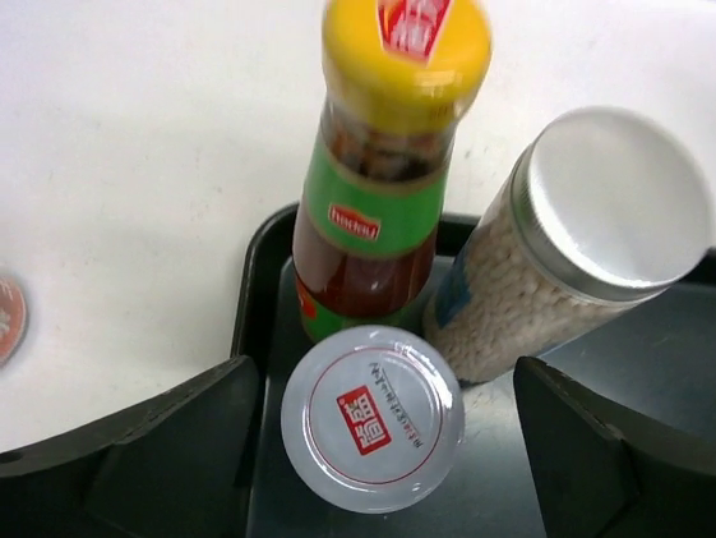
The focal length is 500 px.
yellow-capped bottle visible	YES.
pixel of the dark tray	(715, 358)
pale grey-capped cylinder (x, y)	(587, 243)
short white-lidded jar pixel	(372, 418)
